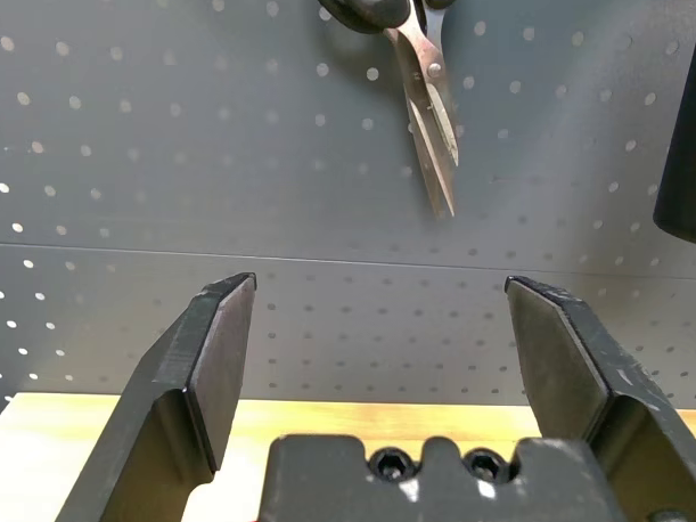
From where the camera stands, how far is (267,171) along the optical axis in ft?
0.780

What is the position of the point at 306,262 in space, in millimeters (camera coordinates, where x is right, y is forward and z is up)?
(-25, 268, -1)

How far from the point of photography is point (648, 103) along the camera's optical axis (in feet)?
0.748

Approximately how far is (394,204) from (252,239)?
0.275ft

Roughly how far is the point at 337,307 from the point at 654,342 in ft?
0.758

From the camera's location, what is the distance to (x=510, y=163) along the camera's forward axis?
0.241 m

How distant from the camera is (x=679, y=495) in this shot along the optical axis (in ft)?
0.214

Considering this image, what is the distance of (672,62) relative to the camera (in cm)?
21.8

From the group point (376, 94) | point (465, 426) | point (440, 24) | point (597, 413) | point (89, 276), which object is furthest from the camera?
point (465, 426)

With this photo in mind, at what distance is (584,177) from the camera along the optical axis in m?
0.248

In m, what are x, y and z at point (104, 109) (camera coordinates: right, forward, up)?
(-0.119, 0.218, 0.074)

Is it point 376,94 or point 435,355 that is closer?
point 376,94

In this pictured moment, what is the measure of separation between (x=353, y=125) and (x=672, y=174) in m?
0.140

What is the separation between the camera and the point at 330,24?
0.666 feet

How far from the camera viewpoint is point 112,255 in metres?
0.260

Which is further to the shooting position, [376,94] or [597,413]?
[376,94]

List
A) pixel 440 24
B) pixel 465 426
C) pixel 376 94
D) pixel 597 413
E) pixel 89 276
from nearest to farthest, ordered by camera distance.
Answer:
pixel 597 413, pixel 440 24, pixel 376 94, pixel 89 276, pixel 465 426

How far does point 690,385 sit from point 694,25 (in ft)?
0.877

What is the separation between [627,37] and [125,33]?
233 mm

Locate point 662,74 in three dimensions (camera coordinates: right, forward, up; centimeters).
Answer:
(15.7, 22.1, 9.3)

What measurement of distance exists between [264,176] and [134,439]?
7.36 inches

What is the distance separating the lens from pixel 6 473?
0.879 feet
